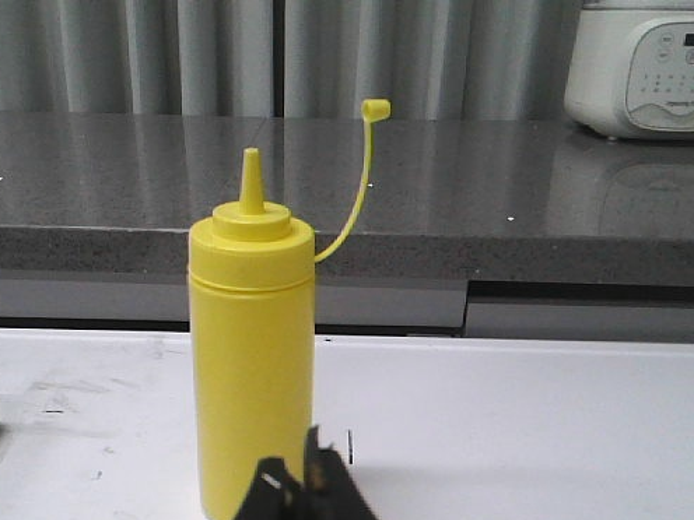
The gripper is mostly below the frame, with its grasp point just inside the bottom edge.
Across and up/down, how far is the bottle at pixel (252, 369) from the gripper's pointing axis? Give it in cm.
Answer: 2.2 centimetres left and 6.7 centimetres down
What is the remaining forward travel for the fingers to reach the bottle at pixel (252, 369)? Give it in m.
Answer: approximately 0.201 metres
